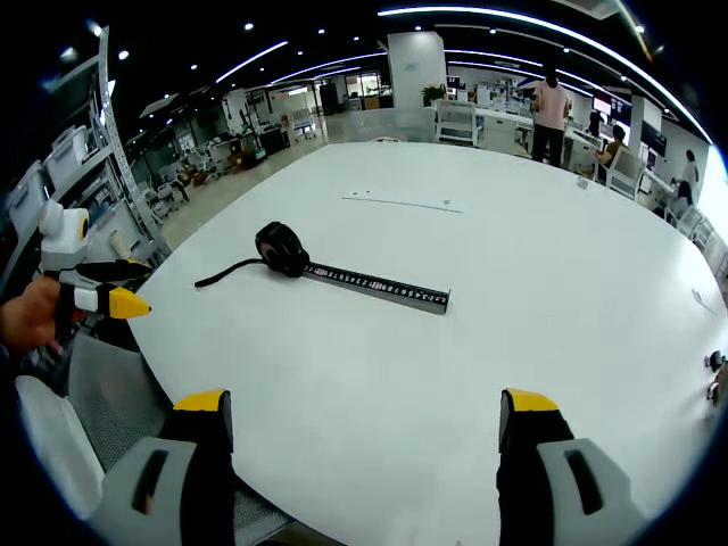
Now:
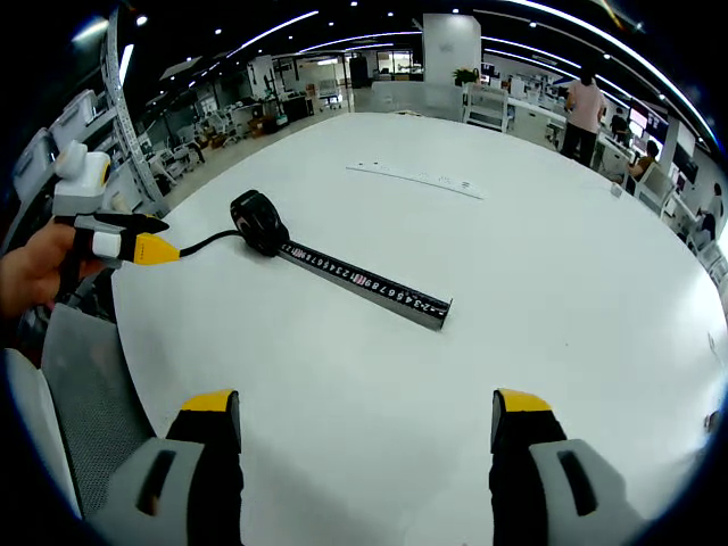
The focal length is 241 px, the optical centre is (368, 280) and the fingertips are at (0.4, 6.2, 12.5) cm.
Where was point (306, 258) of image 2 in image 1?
[329, 275]
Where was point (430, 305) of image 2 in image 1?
[434, 296]
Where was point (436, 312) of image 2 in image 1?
[439, 300]
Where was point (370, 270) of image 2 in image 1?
[384, 277]
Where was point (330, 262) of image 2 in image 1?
[350, 275]
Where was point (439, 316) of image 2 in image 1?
[442, 303]
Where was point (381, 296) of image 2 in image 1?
[395, 295]
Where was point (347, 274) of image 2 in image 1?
[366, 283]
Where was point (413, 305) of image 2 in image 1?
[421, 298]
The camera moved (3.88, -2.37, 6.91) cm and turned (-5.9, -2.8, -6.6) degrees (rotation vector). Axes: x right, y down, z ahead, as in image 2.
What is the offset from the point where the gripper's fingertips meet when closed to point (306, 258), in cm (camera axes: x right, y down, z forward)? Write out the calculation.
In image 1: (329, 275)
Lens distortion: small
Without the rotation = (329, 275) rotated by (5.9, 2.8, 6.6) degrees = (343, 246)
Disparity in x = 343 - 306 = 37 px
Pixels from centre = 343 - 368 = -25 px
Depth = (focal length · move right - pixels from centre · move ahead) / disparity = (241 · 3.88 - (-25) · 6.91) / 37 = (935.08 - (-172.75)) / 37 = 1107.83 / 37 = 29.9 cm
Right of the camera ≈ -7.9 cm
Down from the camera ≈ -2.8 cm
From the fingertips = (right, down, depth) - fingertips = (-7.9, -2.8, 29.9) - (0.4, 6.2, 12.5) = (-8.3, -9.0, 17.4) cm
If I closed now, would that point be between the fingertips? no
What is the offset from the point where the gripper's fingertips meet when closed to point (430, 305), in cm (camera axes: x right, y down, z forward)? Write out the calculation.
In image 1: (434, 296)
Lens distortion: small
Without the rotation = (434, 296) rotated by (5.9, 2.8, 6.6) degrees = (446, 280)
Disparity in y = 280 - 305 = -25 px
Pixels from centre = 280 - 280 = 0 px
Depth = (focal length · move down - pixels from centre · move ahead) / disparity = (241 · (-2.37) - 0 · 6.91) / (-25) = (-571.17 - 0) / (-25) = -571.17 / (-25) = 22.8 cm
Right of the camera = (x - centre x) · depth / focal length = (430 - 368) · 22.8 / 241 = 5.9 cm
Down from the camera = (y - centre y) · depth / focal length = (305 - 280) · 22.8 / 241 = 2.4 cm
From the fingertips = (right, down, depth) - fingertips = (5.9, 2.4, 22.8) - (0.4, 6.2, 12.5) = (5.5, -3.8, 10.3) cm
If I closed now, would that point be between the fingertips? no
